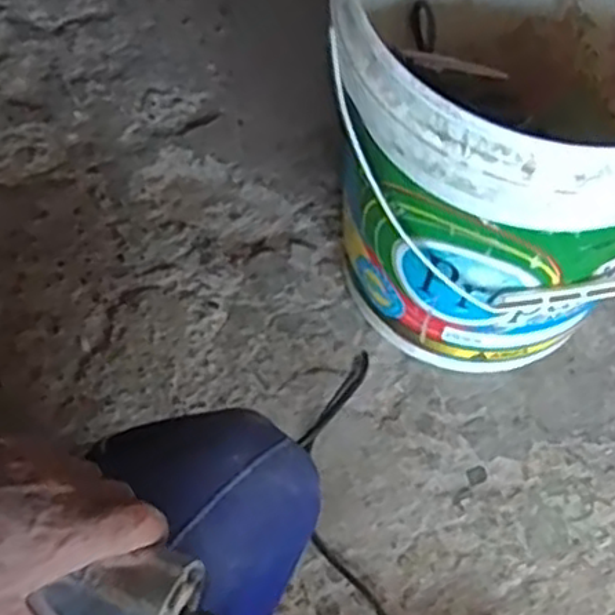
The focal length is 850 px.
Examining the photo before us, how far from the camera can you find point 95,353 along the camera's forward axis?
829 mm

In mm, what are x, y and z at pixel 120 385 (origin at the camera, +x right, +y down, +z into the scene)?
(-179, 76, 811)

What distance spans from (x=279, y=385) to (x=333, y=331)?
3.27 inches

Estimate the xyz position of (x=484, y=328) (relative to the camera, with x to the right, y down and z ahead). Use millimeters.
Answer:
(155, 20, 739)

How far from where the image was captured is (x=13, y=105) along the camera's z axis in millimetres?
965

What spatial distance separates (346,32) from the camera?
0.579m

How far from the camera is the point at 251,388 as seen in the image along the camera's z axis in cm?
81.9

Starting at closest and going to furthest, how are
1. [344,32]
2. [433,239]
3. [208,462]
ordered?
[208,462]
[344,32]
[433,239]

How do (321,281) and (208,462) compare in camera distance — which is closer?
(208,462)

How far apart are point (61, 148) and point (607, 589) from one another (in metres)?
0.714

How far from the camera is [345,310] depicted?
0.871 m

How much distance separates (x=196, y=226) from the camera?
2.983 ft

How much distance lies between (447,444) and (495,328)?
0.132 metres

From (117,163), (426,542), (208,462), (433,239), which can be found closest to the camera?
(208,462)

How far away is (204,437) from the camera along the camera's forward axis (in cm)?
54.1

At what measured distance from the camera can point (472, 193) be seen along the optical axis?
55.7cm

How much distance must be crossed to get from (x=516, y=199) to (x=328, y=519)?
1.164 ft

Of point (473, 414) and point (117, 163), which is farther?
point (117, 163)

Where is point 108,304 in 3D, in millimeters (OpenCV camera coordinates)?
(-199, -2, 855)

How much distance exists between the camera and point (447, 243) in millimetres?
643

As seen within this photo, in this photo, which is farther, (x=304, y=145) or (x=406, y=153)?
(x=304, y=145)

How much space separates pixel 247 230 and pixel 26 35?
0.360 metres

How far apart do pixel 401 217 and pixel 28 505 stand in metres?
0.366
